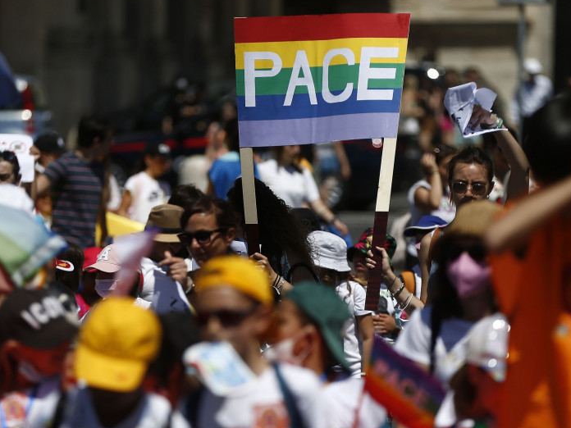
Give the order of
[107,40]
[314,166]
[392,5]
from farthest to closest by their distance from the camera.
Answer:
[392,5]
[107,40]
[314,166]

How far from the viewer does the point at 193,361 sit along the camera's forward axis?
7.11 m

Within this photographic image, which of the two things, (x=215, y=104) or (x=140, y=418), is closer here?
(x=140, y=418)

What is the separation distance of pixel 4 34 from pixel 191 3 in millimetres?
14716

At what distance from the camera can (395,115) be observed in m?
12.1

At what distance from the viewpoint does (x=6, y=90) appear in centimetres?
2102

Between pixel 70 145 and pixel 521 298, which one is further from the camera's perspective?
pixel 70 145

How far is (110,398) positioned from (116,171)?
29.7 meters

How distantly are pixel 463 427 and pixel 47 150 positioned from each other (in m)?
13.4

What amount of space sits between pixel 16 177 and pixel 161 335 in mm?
7930

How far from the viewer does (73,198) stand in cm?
1840

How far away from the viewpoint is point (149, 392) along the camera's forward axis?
7.58 meters

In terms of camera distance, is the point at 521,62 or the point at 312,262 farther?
the point at 521,62

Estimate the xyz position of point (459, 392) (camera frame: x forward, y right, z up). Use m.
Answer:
(7.95, 0.48, -0.50)

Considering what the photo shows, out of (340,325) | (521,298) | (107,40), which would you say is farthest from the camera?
(107,40)

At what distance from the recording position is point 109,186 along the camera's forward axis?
836 inches

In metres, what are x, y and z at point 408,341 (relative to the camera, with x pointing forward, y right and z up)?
(8.36, 0.36, -0.37)

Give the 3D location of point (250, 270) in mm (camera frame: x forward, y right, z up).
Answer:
(7590, -93, -149)

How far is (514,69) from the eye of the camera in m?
63.3

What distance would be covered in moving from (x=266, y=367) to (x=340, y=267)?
5.35 m

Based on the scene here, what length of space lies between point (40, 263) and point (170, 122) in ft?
99.4

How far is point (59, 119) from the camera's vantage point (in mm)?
47130

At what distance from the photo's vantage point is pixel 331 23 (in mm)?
12162
